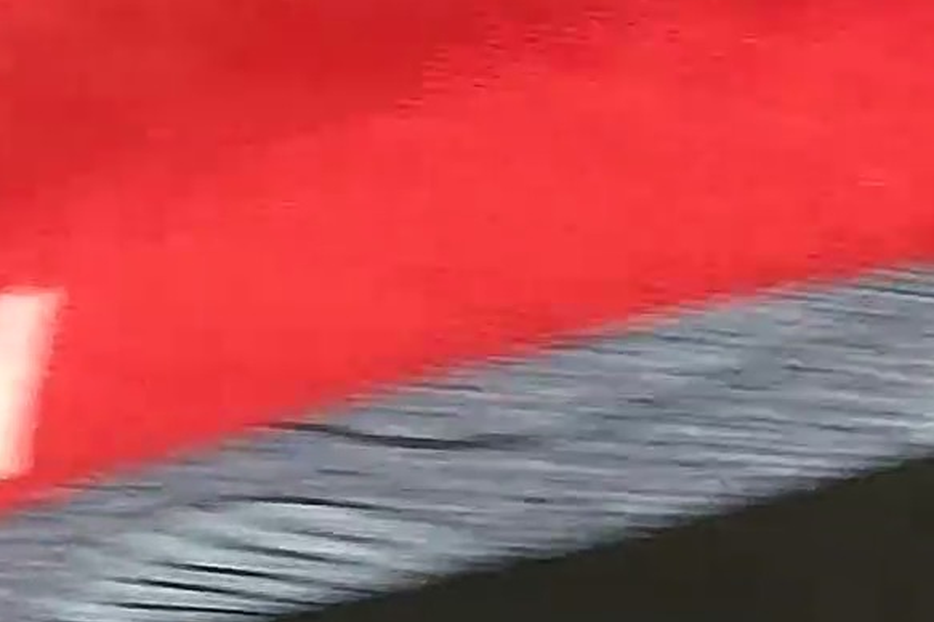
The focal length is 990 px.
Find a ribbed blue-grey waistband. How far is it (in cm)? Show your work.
Pixel: (624, 432)
Edges: (551, 348), (598, 541)
Span in the image = sqrt((598 - 551)^2 + (541 - 348)^2) = 199 px
Real span ≈ 3.3 cm
Distance = focal length * real span / span in the image = 990 * 3.3 / 199 = 16.4 cm
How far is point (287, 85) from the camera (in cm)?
20.6
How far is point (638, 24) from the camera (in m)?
0.208
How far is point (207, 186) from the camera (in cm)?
21.5
